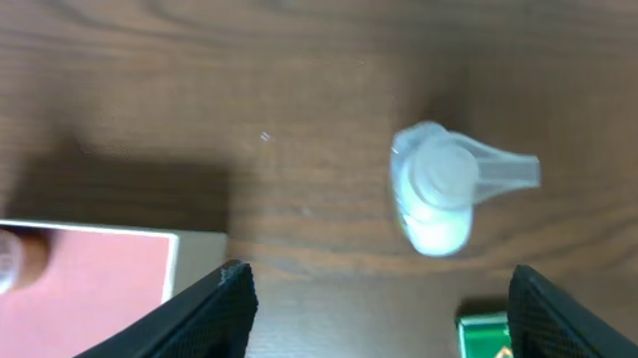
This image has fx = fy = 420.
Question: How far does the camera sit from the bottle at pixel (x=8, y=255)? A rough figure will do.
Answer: 297 mm

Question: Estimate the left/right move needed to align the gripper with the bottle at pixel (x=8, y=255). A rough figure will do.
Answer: left: 265 mm

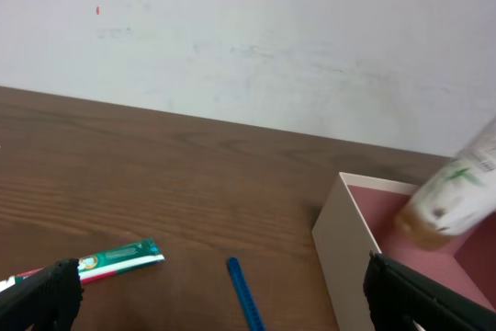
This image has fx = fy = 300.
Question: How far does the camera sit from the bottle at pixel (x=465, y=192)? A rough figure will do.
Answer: 248 mm

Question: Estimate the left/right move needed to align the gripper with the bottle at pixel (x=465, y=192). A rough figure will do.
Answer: right: 208 mm

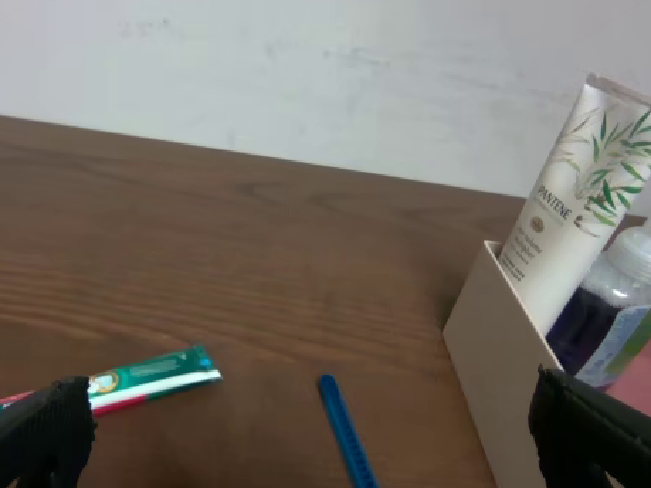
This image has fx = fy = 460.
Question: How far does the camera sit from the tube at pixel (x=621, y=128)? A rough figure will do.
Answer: 235 mm

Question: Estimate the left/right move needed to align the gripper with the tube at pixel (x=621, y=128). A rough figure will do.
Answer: right: 164 mm

